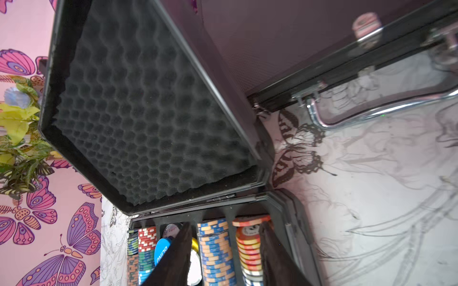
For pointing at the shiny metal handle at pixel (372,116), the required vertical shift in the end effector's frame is up.
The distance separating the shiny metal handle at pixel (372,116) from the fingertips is 0.150m.
